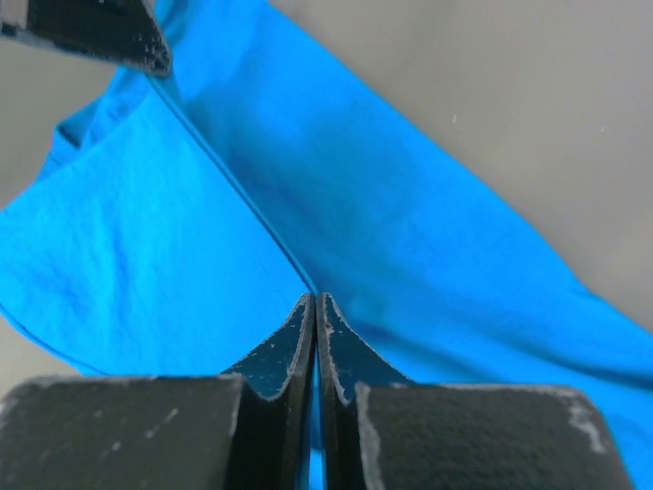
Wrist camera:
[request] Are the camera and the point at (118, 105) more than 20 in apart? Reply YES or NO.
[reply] NO
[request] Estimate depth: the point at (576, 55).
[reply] approx. 8.5 in
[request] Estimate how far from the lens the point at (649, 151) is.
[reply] approx. 7.9 in
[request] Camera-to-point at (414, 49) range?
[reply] approx. 9.2 in
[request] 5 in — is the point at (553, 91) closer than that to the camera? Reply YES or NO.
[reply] NO
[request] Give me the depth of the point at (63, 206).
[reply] approx. 9.6 in
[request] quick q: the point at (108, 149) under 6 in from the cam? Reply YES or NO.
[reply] NO
